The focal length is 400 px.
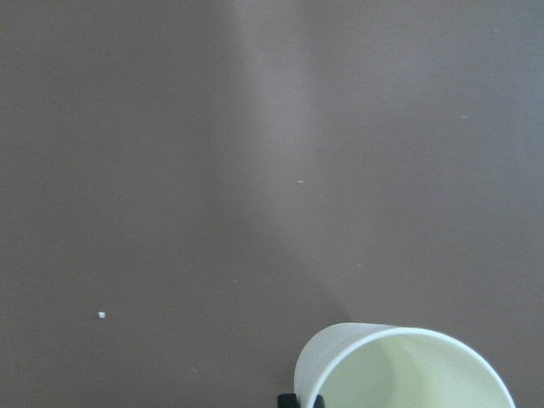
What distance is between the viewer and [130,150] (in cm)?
24.4

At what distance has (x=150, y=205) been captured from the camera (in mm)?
239

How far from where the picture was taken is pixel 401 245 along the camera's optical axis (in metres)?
0.245

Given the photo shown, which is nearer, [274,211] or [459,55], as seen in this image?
[274,211]

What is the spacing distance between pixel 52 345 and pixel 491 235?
27.1cm

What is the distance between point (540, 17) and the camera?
0.276m

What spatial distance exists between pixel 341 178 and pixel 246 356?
0.121m

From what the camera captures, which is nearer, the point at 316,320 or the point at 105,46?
the point at 316,320

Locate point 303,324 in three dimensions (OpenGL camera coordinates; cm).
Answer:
(1.8, -7.0, -23.3)

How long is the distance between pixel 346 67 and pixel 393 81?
32 millimetres

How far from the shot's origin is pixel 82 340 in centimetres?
22.4

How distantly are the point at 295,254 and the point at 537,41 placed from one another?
0.226 metres

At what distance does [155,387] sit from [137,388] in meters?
0.010

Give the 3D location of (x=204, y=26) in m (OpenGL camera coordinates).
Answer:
(-0.045, 0.119, -0.261)

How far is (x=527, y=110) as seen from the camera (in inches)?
10.42

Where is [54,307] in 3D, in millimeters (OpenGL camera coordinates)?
(-125, -58, -226)

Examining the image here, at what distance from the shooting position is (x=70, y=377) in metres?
0.220

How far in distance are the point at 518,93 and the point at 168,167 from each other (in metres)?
0.237

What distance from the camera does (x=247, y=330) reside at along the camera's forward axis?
230 mm

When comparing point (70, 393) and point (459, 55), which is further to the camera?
point (459, 55)

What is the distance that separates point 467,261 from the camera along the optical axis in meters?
0.246
